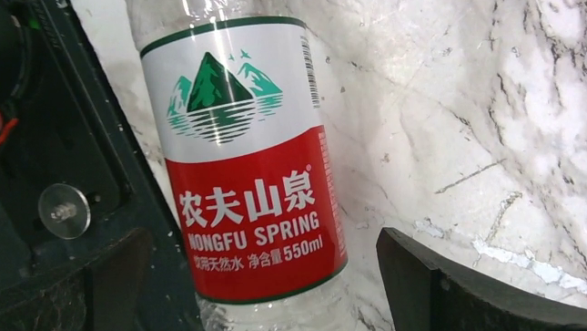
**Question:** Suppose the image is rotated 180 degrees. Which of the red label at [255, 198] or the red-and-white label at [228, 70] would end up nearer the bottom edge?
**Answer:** The red-and-white label.

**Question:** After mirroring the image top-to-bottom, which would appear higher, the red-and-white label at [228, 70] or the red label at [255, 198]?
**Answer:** The red label.

